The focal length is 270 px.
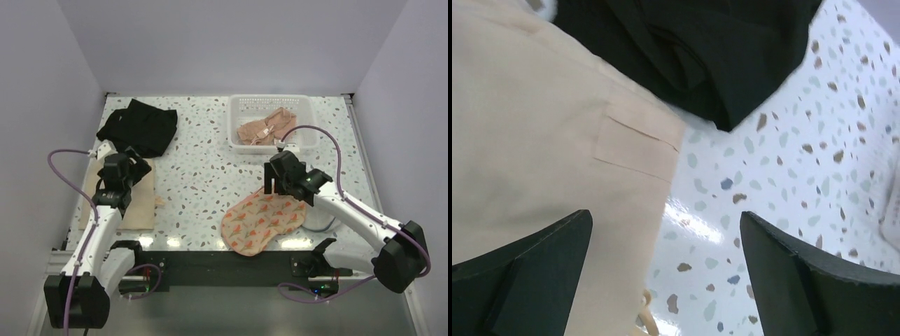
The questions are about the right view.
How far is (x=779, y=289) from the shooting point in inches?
3.58

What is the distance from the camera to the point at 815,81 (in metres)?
0.37

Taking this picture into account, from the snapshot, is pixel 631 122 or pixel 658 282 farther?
pixel 658 282

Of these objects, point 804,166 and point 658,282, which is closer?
point 658,282

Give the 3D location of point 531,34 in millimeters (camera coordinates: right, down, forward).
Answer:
(-104, -95, 188)

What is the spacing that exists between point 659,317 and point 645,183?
13.5 centimetres

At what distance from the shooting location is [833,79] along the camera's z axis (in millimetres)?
383

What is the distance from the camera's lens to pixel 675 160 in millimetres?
251

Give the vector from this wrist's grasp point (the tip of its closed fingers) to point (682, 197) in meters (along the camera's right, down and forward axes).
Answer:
(0.010, 0.003, 0.130)

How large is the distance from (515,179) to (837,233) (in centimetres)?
37.5

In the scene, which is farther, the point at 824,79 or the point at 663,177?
the point at 824,79

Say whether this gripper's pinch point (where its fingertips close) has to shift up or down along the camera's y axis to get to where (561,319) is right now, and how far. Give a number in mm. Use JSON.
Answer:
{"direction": "down", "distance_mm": 36}

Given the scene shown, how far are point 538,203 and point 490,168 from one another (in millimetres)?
38

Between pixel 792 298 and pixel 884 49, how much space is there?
0.52 meters

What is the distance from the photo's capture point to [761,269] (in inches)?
4.33

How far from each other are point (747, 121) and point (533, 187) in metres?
0.23

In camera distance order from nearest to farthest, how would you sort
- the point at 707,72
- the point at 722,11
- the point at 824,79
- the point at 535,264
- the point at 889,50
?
1. the point at 535,264
2. the point at 707,72
3. the point at 722,11
4. the point at 824,79
5. the point at 889,50

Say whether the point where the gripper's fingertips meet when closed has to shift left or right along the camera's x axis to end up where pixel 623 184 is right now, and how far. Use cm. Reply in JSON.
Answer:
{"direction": "left", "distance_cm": 3.6}

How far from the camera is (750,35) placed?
0.859ft

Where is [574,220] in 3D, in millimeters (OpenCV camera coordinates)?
(-47, 22, 121)

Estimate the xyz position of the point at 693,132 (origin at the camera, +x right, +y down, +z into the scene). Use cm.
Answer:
(1.4, -4.1, 29.0)

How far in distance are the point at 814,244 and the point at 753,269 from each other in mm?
264

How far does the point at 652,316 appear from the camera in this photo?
0.833 feet

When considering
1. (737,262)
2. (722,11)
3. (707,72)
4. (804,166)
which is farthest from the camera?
(804,166)

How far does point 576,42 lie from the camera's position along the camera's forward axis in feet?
0.68

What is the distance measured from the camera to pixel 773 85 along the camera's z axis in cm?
28.8

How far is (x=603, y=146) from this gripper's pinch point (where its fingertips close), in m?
0.09
